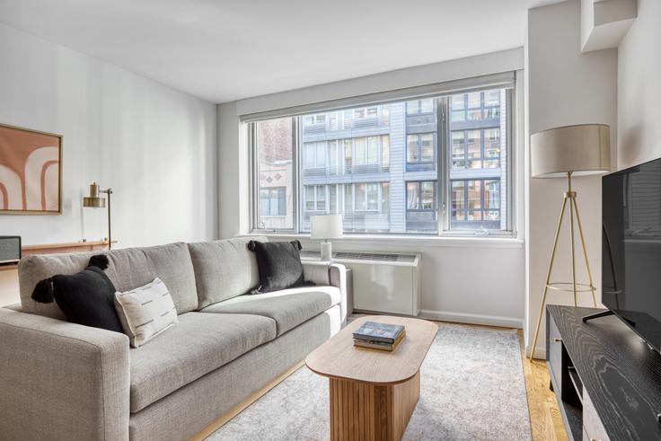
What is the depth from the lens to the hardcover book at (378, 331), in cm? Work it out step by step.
Edges: (356, 329), (401, 335)
True size across the line of sight ≈ 23.4 cm
Apparent size = √((401 − 356)² + (335 − 329)²) = 45 px
Focal length ≈ 380 px
Depth = focal length × true size ÷ apparent size = 380 × 23.4 ÷ 45 = 197.6 cm
